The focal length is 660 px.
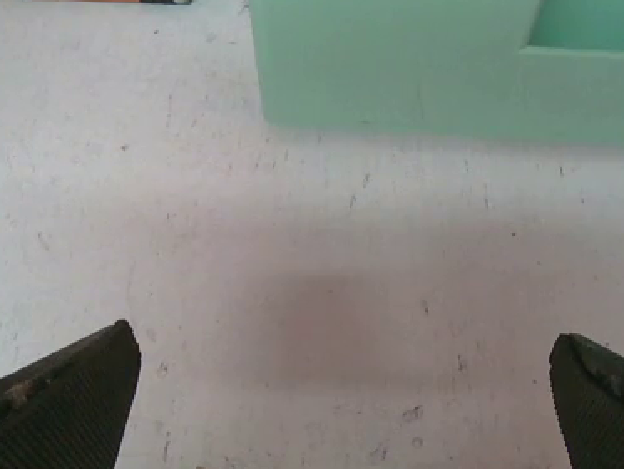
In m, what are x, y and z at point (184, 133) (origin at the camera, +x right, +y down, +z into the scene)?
(-0.045, -0.036, 0.243)

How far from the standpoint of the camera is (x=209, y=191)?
230 mm

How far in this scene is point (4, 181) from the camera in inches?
9.17

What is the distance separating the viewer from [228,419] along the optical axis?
0.191 meters

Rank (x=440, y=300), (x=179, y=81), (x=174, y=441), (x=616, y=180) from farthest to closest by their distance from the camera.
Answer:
(x=179, y=81) > (x=616, y=180) > (x=440, y=300) > (x=174, y=441)

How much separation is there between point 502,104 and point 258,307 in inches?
4.11

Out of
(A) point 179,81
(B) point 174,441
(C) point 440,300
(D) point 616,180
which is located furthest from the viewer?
(A) point 179,81

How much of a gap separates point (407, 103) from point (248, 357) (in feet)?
0.321

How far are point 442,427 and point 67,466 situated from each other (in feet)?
0.373

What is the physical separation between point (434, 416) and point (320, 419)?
1.31 inches

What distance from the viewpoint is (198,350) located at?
0.661 ft

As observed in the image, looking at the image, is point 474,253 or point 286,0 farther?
point 474,253

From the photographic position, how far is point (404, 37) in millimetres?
198

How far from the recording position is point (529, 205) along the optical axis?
0.227 metres

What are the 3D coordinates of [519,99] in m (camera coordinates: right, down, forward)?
(0.068, -0.044, 0.216)

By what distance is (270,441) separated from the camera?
187 millimetres

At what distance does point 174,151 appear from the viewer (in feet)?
0.784

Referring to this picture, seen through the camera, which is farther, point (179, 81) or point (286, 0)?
point (179, 81)

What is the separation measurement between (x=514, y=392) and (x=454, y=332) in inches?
1.01

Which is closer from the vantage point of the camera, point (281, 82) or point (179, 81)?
point (281, 82)

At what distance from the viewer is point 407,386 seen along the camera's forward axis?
195 millimetres

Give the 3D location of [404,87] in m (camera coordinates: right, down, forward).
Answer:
(0.030, -0.047, 0.216)

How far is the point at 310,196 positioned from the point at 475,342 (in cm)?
7.4
